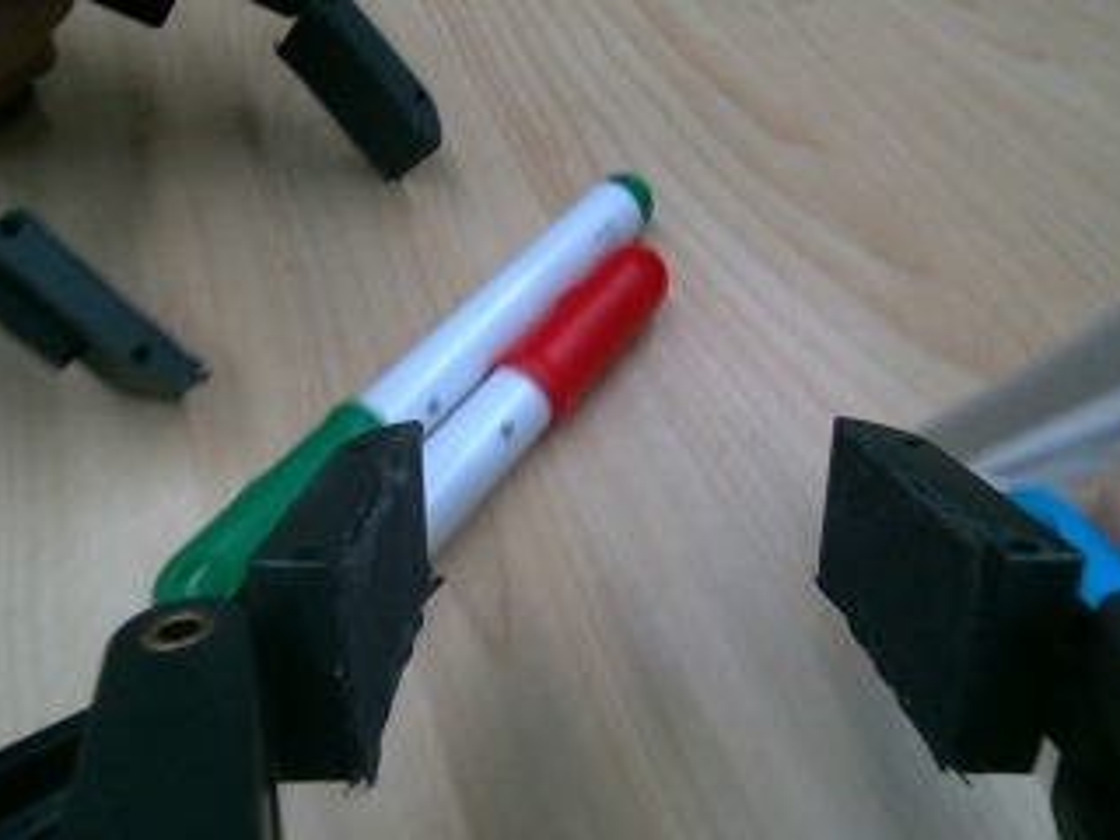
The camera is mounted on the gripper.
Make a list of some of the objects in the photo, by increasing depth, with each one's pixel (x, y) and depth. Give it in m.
1. green marker: [449, 365], 0.143 m
2. red marker: [582, 334], 0.149 m

